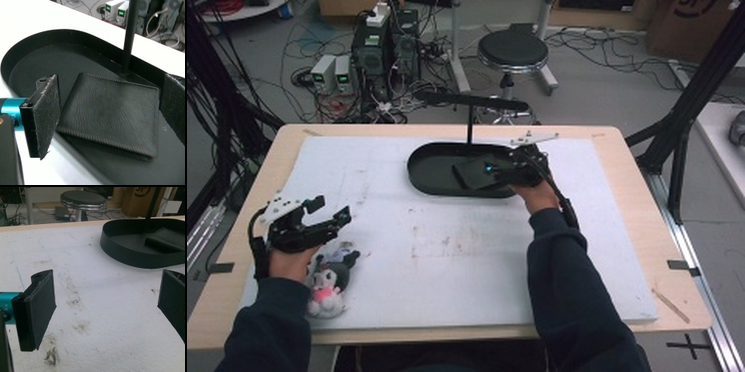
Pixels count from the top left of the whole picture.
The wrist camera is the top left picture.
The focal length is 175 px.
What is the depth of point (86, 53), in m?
0.29
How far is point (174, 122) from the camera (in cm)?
10.1
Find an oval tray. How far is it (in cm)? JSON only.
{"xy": [26, 60], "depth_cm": 28.3}
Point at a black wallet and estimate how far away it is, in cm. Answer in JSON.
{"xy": [113, 112], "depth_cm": 20.4}
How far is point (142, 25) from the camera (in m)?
1.42
